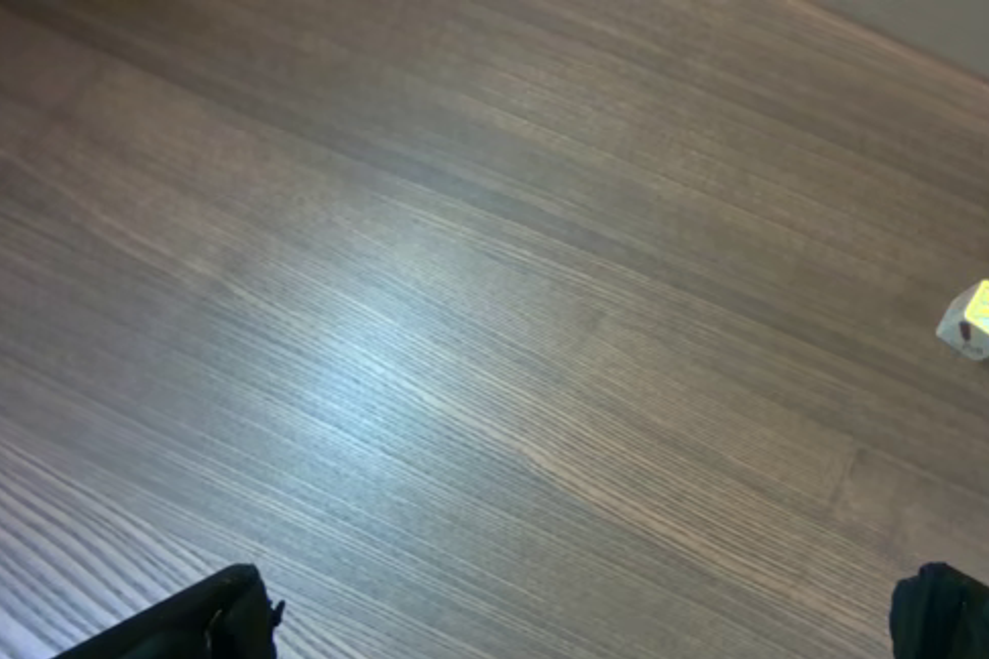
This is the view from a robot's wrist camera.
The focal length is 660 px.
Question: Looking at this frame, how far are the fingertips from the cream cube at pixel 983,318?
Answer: My estimate: 35.8 cm.

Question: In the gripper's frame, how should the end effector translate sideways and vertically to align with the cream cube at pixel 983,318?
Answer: It's 22.0 cm to the right and 6.5 cm down in the gripper's frame.

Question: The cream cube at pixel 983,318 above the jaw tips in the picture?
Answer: Yes.

